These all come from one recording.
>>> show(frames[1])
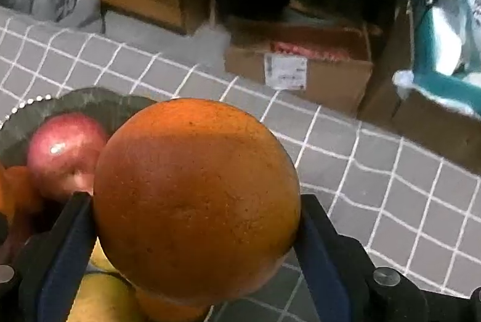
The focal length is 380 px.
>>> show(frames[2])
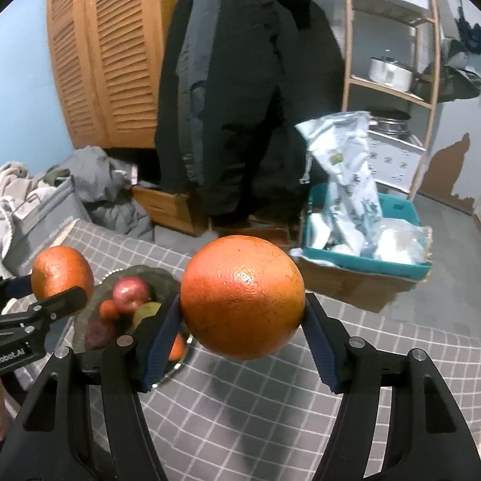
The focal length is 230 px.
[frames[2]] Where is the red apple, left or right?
Left.
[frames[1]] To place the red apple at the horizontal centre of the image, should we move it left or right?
Right.
